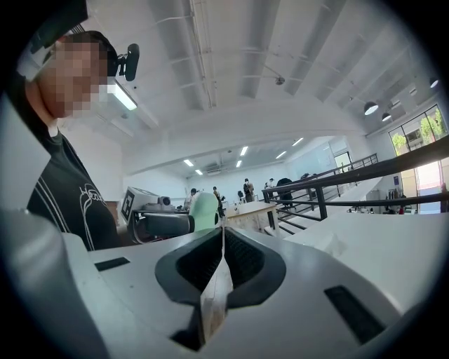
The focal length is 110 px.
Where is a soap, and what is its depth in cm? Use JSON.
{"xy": [205, 208], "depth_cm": 13.2}
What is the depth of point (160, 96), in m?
1.805
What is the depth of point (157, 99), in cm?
193.4
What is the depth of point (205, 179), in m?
5.206
